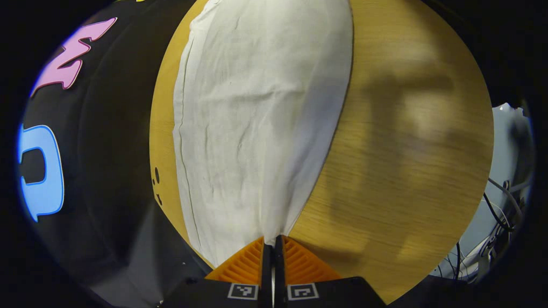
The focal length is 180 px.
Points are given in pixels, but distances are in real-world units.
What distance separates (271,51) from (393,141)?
0.113 m

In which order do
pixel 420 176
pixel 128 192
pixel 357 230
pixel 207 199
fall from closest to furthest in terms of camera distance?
pixel 420 176, pixel 357 230, pixel 207 199, pixel 128 192

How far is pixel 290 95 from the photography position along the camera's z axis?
10.9 centimetres

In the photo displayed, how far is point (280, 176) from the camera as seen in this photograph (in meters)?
0.118

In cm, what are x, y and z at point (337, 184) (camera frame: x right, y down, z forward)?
(3.8, 2.1, 9.7)

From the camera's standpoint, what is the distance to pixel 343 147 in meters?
0.093

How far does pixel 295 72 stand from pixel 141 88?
640 millimetres

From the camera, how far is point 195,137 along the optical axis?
0.700 ft

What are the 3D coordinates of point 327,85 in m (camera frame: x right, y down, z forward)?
(0.031, -0.046, 0.092)

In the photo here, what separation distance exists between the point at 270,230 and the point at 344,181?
0.076m

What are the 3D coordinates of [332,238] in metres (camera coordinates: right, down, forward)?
(0.040, 0.065, 0.099)

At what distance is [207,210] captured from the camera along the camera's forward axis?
0.696 ft

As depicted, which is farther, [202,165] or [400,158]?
[202,165]

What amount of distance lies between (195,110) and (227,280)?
220 millimetres

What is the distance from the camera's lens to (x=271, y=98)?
0.392 feet

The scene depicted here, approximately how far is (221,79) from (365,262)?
226 mm

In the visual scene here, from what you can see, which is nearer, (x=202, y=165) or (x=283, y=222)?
(x=283, y=222)

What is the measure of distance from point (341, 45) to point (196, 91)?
0.647 ft

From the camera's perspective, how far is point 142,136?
52.0cm

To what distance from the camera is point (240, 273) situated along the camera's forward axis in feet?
0.239

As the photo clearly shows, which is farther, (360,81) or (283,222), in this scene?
(283,222)

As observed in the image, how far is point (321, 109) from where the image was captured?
0.097 metres

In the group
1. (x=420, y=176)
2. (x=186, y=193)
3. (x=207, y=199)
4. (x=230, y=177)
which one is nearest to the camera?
(x=420, y=176)
